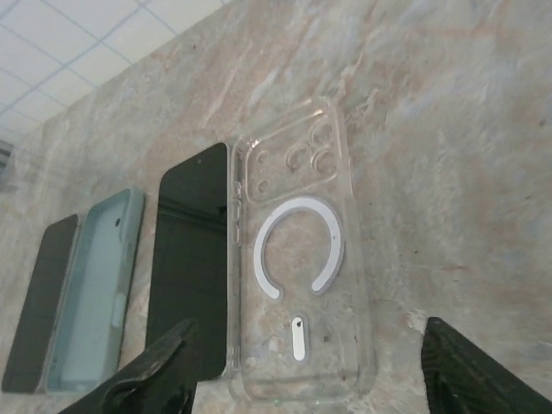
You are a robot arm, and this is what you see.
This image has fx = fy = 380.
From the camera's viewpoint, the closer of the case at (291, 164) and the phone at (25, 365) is the case.
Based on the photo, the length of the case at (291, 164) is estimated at 0.163 meters.
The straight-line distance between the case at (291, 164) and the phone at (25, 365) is 0.274 meters.
